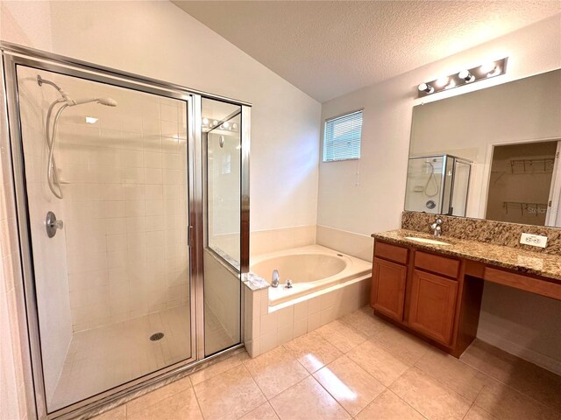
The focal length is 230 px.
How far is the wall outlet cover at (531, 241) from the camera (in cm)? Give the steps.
Edges: (520, 237), (547, 242)
Real span ≈ 19.3 cm
Span in pixels = √((547 − 520)² + (242 − 237)²) = 27 px
Depth = focal length × real span / span in pixels = 230 × 19.3 / 27 = 164.4 cm
